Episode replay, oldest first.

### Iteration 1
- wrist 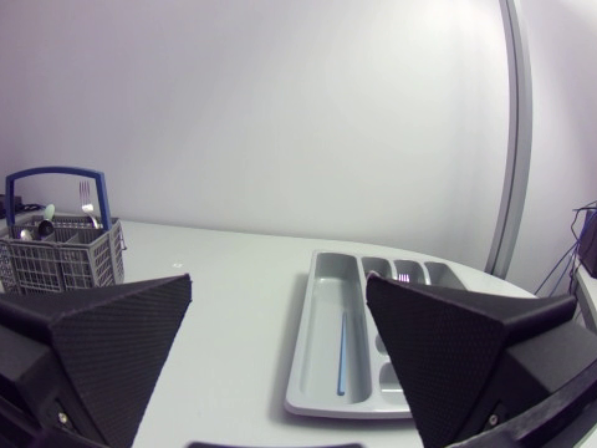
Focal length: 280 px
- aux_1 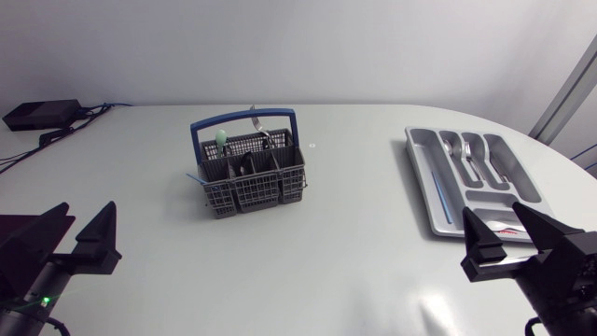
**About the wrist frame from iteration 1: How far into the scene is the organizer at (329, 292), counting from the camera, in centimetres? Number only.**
50.5


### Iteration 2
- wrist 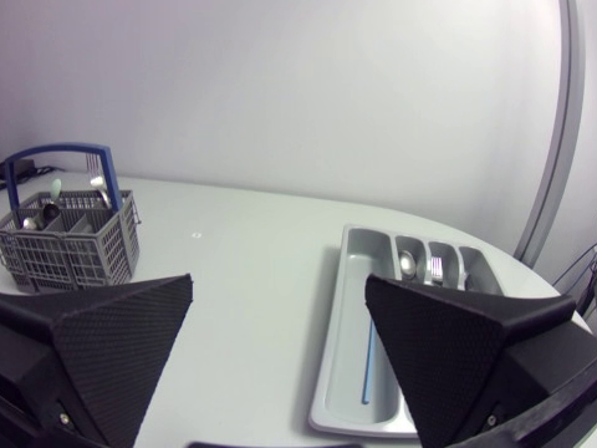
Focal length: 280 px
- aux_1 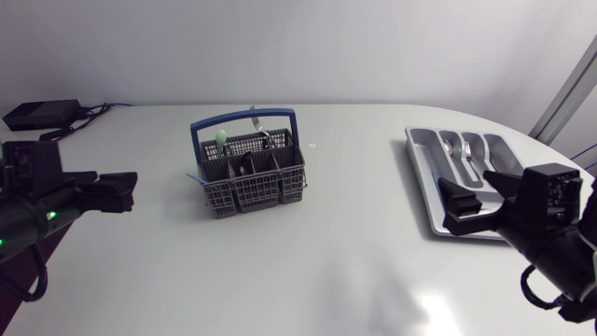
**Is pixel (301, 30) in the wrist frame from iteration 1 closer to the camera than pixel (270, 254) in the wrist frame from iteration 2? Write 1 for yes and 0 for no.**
0

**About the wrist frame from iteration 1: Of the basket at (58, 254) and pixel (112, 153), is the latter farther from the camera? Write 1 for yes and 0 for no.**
1

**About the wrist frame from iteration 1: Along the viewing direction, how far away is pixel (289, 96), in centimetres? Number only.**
72.4

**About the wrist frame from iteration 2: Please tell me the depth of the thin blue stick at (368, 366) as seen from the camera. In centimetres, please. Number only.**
29.8

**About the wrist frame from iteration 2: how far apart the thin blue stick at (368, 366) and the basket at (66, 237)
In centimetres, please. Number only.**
40.1

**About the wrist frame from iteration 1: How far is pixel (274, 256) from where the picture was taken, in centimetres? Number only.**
65.3

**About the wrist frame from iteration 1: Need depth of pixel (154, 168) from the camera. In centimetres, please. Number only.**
77.0

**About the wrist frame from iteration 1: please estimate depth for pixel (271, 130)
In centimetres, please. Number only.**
74.9

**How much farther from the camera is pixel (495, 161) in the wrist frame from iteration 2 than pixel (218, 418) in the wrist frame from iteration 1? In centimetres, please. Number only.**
45.6

